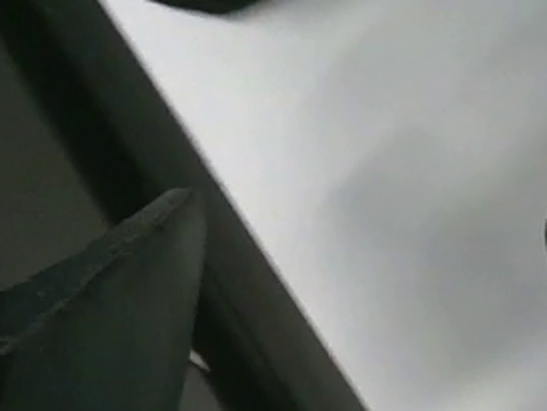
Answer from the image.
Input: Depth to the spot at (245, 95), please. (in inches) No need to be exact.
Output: 9in
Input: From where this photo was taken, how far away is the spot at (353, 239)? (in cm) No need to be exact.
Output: 20cm
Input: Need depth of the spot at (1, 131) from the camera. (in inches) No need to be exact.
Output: 10in
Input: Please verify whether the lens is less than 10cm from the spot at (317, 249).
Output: No
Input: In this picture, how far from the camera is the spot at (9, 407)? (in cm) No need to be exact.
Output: 8cm
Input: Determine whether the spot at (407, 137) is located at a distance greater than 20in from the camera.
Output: No
